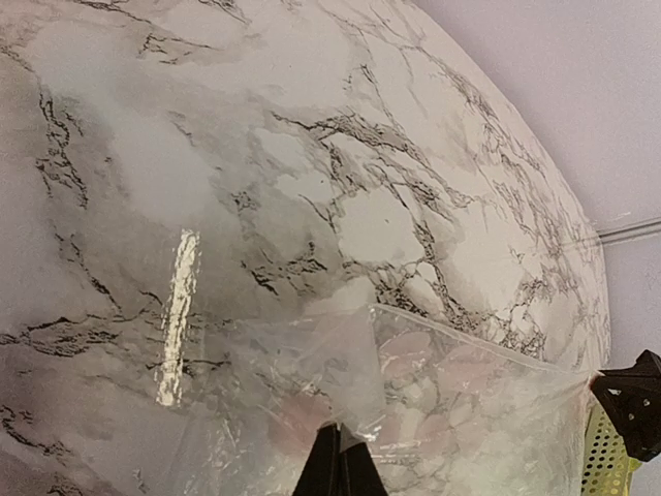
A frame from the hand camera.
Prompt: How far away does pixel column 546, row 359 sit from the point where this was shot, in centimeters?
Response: 29.0 cm

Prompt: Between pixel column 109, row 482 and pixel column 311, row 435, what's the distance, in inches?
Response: 2.8 in

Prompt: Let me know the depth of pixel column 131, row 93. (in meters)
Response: 0.097 m

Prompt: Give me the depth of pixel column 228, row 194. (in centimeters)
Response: 11.6 cm

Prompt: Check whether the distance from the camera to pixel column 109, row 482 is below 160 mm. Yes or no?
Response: yes

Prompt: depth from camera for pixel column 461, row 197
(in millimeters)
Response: 222 mm

